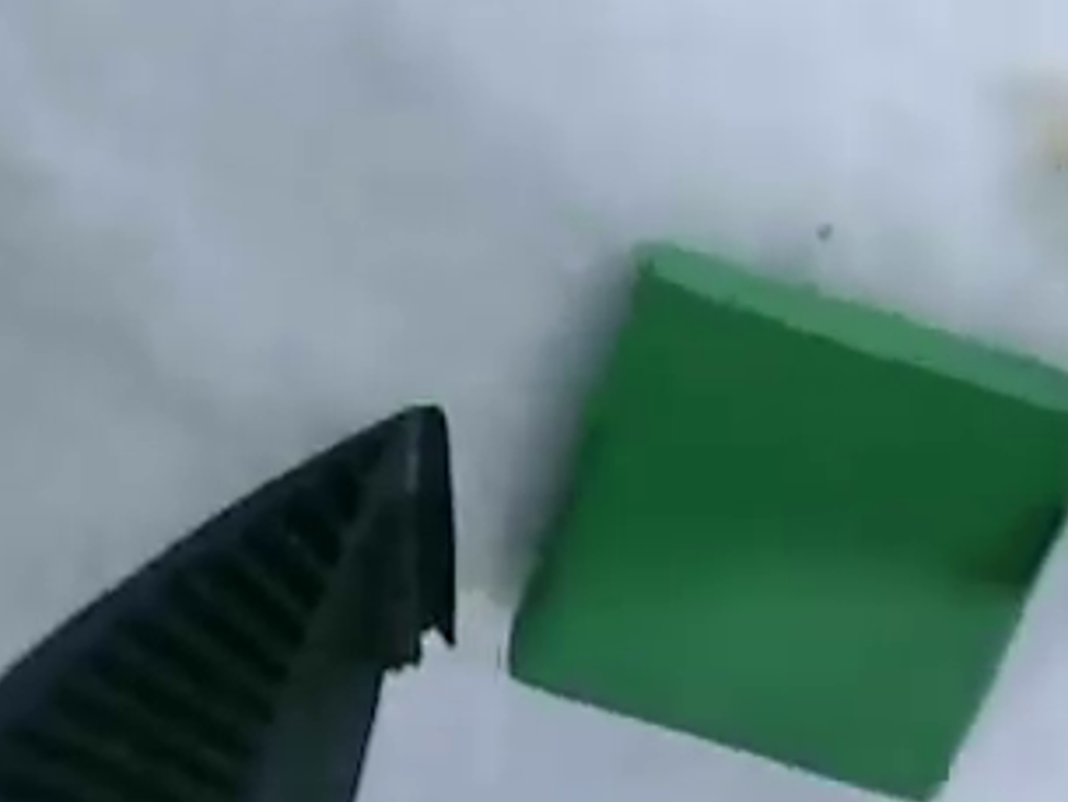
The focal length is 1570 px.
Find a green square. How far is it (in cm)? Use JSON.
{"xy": [824, 485], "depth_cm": 11.7}
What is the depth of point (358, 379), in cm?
12.5
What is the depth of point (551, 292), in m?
0.122
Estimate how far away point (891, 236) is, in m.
0.119
